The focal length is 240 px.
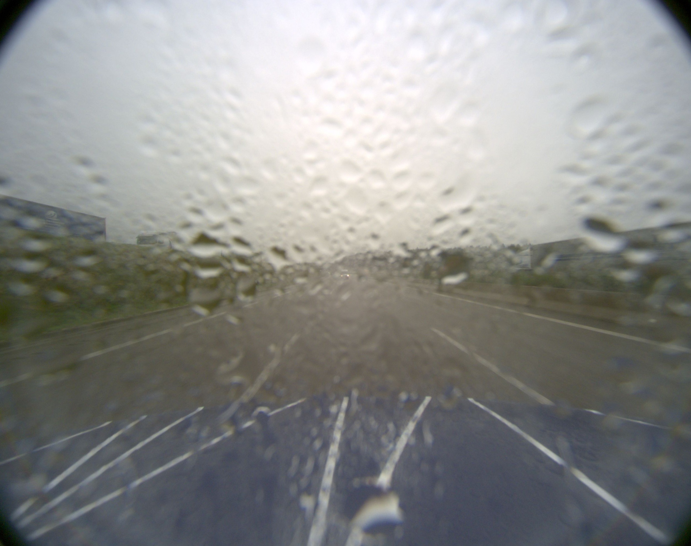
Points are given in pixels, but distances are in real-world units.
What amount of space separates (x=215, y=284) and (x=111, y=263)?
24.8ft

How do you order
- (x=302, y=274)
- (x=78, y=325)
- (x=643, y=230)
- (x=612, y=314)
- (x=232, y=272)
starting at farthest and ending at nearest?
(x=302, y=274), (x=232, y=272), (x=643, y=230), (x=78, y=325), (x=612, y=314)

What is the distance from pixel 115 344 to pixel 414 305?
10451mm

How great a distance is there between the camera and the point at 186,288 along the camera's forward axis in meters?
17.8

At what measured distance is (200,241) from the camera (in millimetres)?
37144

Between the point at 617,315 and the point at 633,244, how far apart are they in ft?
48.5

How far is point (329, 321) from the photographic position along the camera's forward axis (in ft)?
27.7

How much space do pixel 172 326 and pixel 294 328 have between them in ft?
14.5

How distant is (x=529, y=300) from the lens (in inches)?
378

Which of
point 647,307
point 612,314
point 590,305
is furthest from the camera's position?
point 590,305

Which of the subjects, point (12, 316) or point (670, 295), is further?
point (12, 316)

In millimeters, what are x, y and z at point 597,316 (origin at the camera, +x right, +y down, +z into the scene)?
(7117, 1161, 6907)

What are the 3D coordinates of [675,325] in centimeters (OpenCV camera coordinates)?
(716, 108, 528)

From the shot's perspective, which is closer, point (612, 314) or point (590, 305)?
point (612, 314)

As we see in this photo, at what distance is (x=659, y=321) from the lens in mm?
5614

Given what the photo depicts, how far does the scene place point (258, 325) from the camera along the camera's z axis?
8.15 meters

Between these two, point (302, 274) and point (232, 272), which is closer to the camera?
point (232, 272)

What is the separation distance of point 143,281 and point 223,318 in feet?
32.7

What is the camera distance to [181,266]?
68.7 feet

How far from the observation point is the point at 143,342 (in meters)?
6.38

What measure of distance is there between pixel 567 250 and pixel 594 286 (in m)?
16.7

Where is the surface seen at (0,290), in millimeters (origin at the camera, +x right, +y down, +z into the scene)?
(-12542, 548, 8795)

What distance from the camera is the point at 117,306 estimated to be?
12.1 metres
